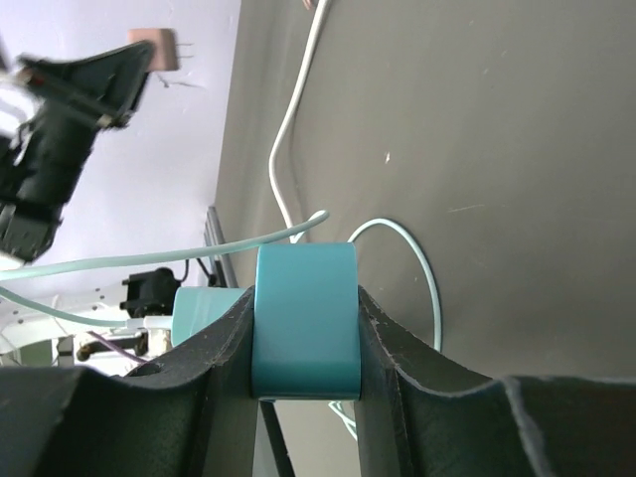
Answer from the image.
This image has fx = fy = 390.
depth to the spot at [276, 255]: 12.6cm
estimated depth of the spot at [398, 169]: 23.0cm
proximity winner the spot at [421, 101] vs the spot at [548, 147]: The spot at [548, 147]
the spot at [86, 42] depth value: 68.4cm
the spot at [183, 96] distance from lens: 77.9cm
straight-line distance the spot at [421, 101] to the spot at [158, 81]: 69.2cm
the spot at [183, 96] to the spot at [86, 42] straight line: 18.0cm
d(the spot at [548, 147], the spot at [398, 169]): 9.5cm
